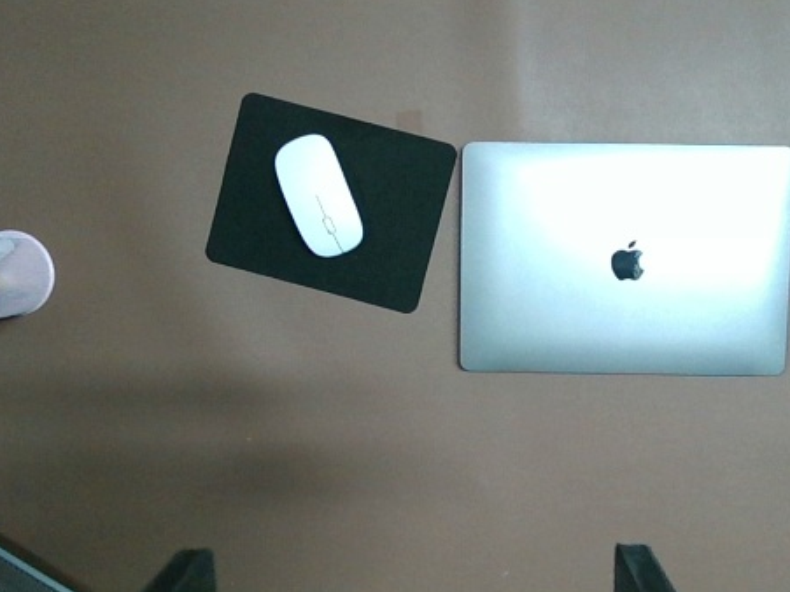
Query: Suppose the image is cut in two down the middle and only the right piece is saved. Is the laptop in the saved piece?
Result: yes
Query: If the cup were turned to face toward the laptop, which way would it face in the image, right or left?
Result: right
Query: Would a person facing the camera need to reach to their right to get the cup?
Result: yes
